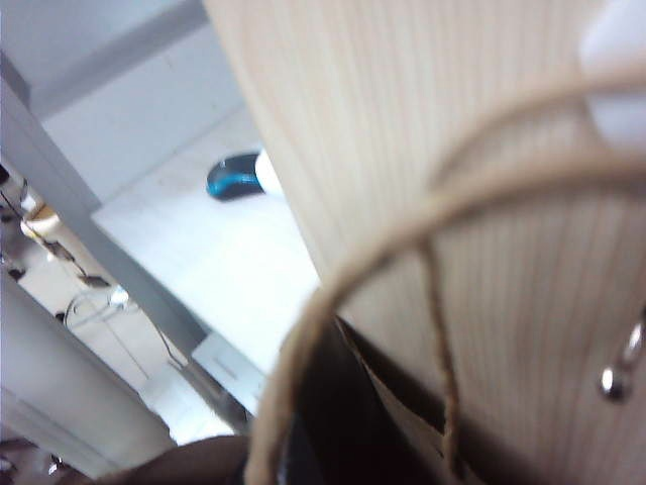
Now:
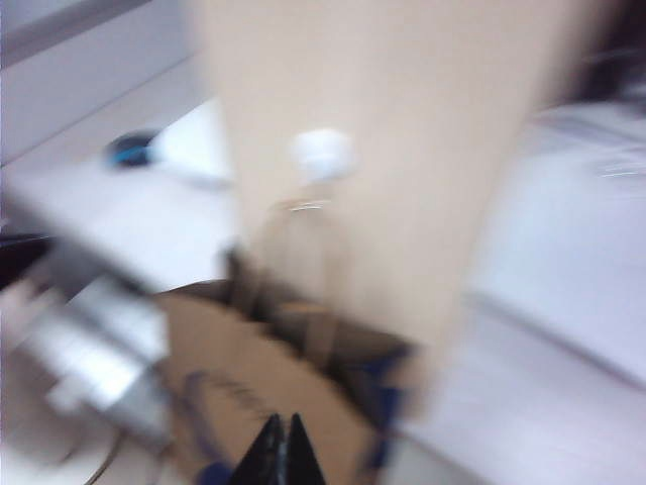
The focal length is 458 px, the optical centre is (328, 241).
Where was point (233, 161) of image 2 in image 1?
[316, 161]
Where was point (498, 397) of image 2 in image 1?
out of view
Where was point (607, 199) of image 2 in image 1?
out of view
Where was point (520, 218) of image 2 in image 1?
out of view
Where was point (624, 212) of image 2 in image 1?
out of view
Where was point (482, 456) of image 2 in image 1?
out of view
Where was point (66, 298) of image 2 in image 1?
[190, 348]
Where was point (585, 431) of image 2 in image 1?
out of view
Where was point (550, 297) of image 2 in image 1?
out of view
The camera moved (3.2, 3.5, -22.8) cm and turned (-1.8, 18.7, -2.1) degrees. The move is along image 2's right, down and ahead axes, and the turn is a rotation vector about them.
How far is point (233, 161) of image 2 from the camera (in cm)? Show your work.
Same point in image 1: (316, 161)
Lens distortion: small
Without the rotation = (316, 161) rotated by (1.8, -18.7, 2.1) degrees = (162, 137)
Parallax in x = 162 − 233 = -71 px
Pixels from centre = 162 − 328 = -166 px
Depth = (focal length × move right − pixels from centre × move ahead) / parallax = (458 × 3.2 − (-166) × (-22.8)) / (-71) = (1465.6 − 3784.8) / (-71) = -2319.2 / (-71) = 32.7 cm
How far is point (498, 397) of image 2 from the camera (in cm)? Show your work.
Same point in image 1: out of view, so can't triangulate
Estimated depth ≈ 44.9 cm
